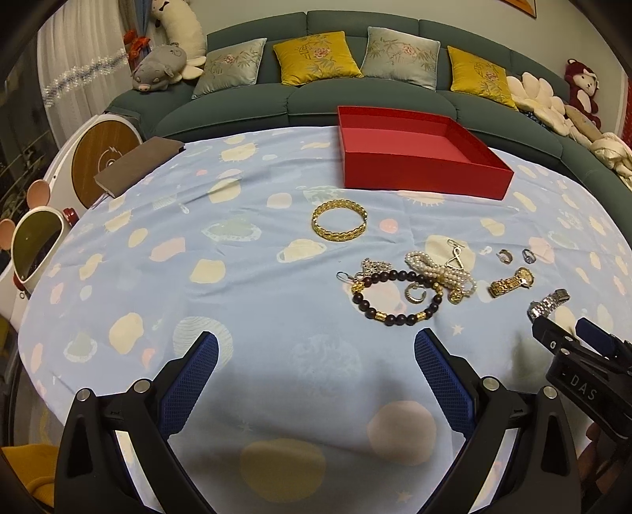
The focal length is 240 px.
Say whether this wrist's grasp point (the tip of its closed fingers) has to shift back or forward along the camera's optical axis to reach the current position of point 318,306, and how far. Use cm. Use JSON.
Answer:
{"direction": "forward", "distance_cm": 5.5}

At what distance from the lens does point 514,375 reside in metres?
0.128

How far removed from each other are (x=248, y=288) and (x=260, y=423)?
0.108 m

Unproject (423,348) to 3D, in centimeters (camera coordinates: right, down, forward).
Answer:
(4.9, 3.8, 10.2)

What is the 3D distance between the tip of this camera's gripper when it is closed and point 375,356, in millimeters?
55

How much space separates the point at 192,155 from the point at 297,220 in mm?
334

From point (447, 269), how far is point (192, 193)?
330 mm

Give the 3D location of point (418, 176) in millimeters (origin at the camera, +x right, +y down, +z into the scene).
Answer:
(122, -107, 264)

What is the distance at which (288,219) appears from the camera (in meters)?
0.256

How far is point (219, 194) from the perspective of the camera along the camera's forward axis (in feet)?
0.983

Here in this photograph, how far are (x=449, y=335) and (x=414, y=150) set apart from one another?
0.330 meters

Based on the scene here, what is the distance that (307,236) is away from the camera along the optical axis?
0.777 ft

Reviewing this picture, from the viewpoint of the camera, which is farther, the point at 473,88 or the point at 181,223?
the point at 473,88

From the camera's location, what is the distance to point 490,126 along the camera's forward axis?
2.365 feet

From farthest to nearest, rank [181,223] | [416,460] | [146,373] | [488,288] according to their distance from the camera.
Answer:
[181,223], [488,288], [146,373], [416,460]

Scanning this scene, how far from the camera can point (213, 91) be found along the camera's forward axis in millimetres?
1029

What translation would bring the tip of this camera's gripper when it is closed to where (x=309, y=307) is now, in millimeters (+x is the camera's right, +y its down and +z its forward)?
(-5, -3, 54)

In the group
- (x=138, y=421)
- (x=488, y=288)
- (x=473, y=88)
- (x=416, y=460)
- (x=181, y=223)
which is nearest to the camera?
(x=138, y=421)

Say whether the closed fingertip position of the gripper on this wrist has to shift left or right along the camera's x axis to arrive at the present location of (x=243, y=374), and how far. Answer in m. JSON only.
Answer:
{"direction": "left", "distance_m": 0.050}

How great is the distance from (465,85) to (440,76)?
0.156 metres

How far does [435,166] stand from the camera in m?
0.249

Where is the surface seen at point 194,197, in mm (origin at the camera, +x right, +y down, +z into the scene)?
(-170, -94, 299)

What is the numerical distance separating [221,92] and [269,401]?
4.506 feet

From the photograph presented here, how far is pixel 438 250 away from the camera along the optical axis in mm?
215

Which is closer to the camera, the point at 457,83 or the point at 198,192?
the point at 198,192

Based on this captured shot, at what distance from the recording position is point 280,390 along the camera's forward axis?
0.144m

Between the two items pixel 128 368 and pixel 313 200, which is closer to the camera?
pixel 128 368
